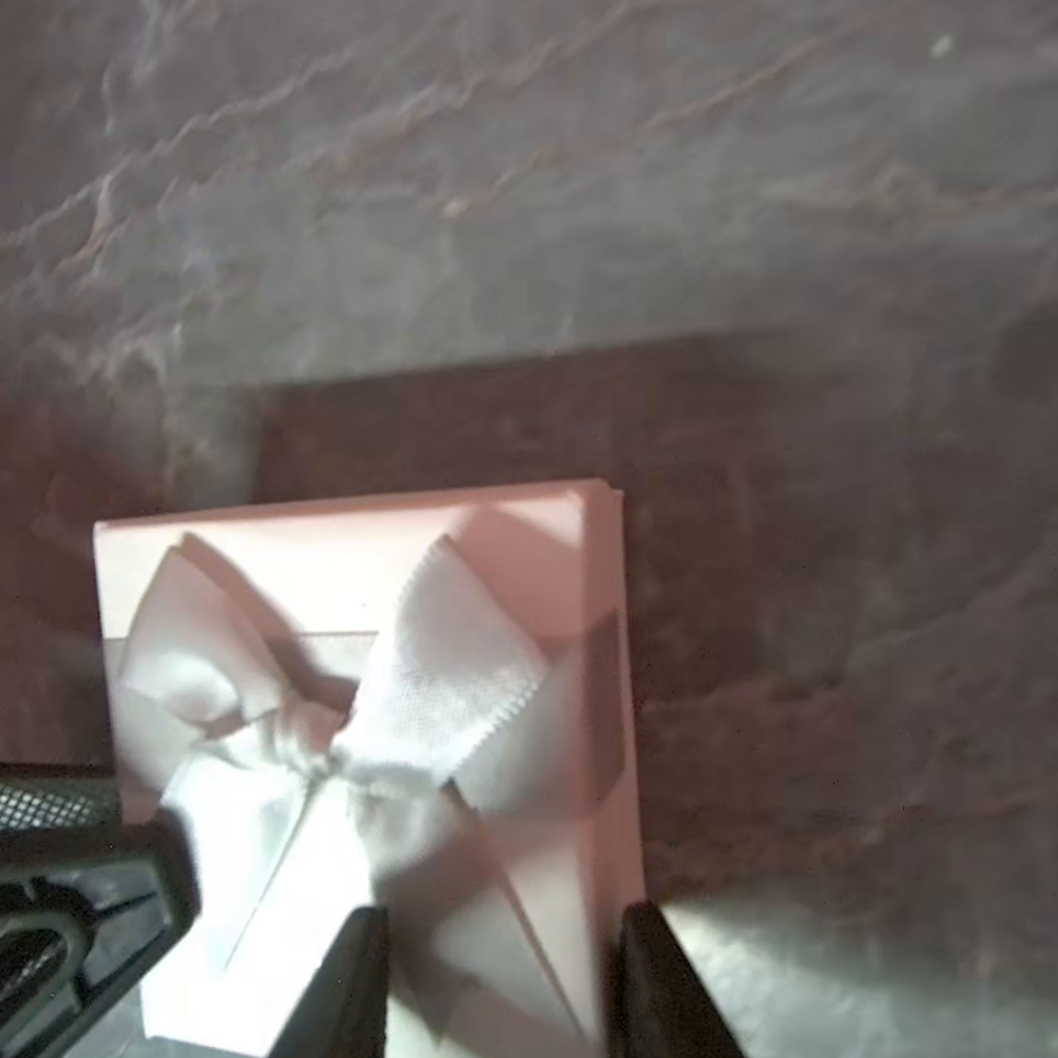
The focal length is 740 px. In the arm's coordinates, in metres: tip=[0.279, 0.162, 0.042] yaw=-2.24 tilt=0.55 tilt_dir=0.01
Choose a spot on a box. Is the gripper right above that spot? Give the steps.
Box: pixel (326, 561)
Spot straight below the gripper: (497, 957)
Offset right in the picture ≈ -0.022 m
Offset up in the picture ≈ 0.047 m
Picture right, in the arm's axes = (cos(yaw), sin(yaw)) = (cos(-2.24), sin(-2.24)) = (-0.620, -0.784)
Picture up, in the arm's axes = (-sin(yaw), cos(yaw)) = (0.784, -0.620)
Move = offset right · picture right + offset up · picture up = -0.022 · (-0.620, -0.784) + 0.047 · (0.784, -0.620) = (0.050, -0.012) m
Target = tip + move = (0.279, 0.162) + (0.050, -0.012) = (0.329, 0.150) m
Distance to move = √(0.050² + (-0.012)²) = 0.051 m
Lined up (within 0.02 m)? 0.051 ≥ 0.02, so no
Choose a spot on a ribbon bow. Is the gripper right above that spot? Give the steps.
Ribbon bow: pixel (458, 671)
Spot straight below the gripper: (497, 957)
Offset right in the picture ≈ -0.003 m
Offset up in the picture ≈ 0.036 m
Picture right, in the arm's axes = (cos(yaw), sin(yaw)) = (cos(-2.24), sin(-2.24)) = (-0.620, -0.784)
Picture up, in the arm's axes = (-sin(yaw), cos(yaw)) = (0.784, -0.620)
Move = offset right · picture right + offset up · picture up = -0.003 · (-0.620, -0.784) + 0.036 · (0.784, -0.620) = (0.030, -0.020) m
Target = tip + move = (0.279, 0.162) + (0.030, -0.020) = (0.309, 0.142) m
Distance to move = √(0.030² + (-0.020)²) = 0.036 m
Lined up (within 0.02 m)? 0.036 ≥ 0.02, so no
